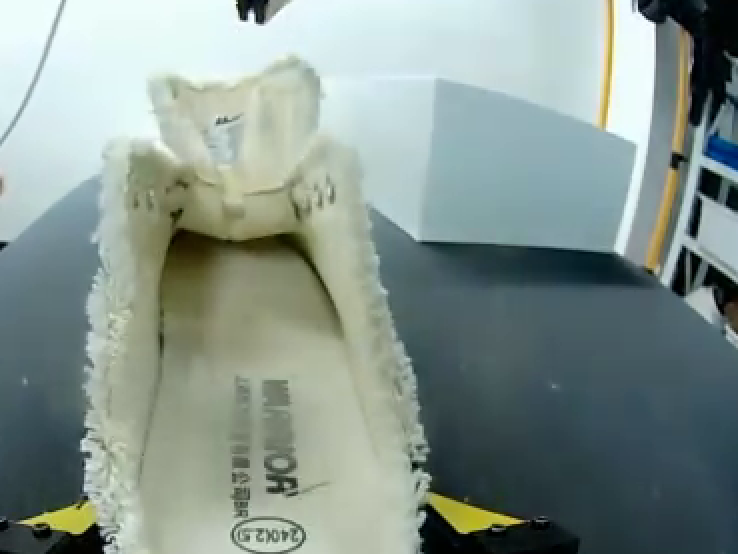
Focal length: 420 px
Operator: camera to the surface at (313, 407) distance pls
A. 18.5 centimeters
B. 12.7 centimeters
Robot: B
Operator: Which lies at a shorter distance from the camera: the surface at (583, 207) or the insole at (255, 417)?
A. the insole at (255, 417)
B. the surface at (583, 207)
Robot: A
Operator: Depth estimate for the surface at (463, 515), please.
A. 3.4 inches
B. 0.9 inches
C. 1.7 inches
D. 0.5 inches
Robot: A
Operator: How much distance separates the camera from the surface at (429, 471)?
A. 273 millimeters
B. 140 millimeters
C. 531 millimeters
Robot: B
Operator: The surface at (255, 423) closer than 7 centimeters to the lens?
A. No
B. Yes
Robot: A
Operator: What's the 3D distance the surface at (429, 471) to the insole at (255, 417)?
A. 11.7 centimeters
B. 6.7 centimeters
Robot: B
